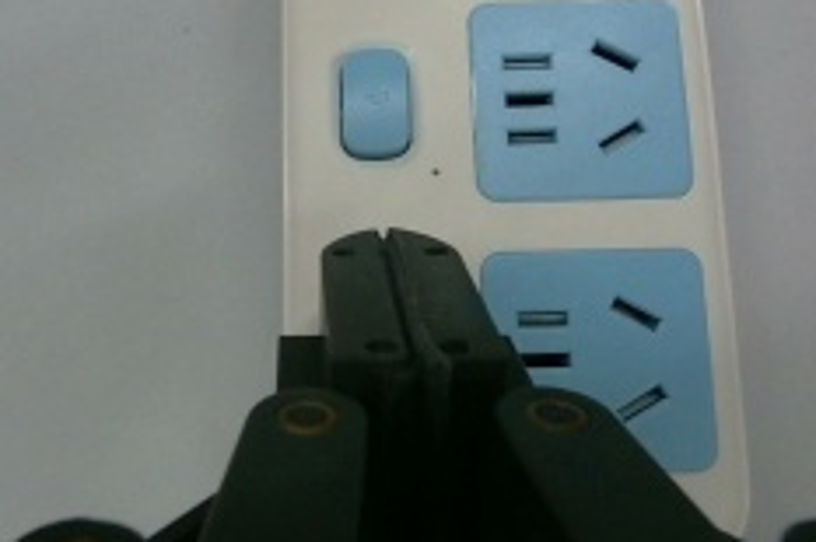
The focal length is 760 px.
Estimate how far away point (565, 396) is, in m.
0.07
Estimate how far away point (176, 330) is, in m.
0.15
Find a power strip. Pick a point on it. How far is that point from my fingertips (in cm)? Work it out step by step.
Where the fingertips would meet: pixel (387, 292), depth ~ 11.4 cm
Power strip: pixel (499, 106), depth ~ 12.5 cm
Ahead = object depth - fingertip depth = 12.5 - 11.4 = 1.1 cm
Right of the fingertips ~ 1.9 cm
Down from the fingertips ~ -3.0 cm
Total distance = sqrt(ahead**2 + right**2 + down**2) = sqrt(1.1**2 + 1.9**2 + (-3.0)**2) = 3.7 cm
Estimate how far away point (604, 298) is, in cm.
11.9
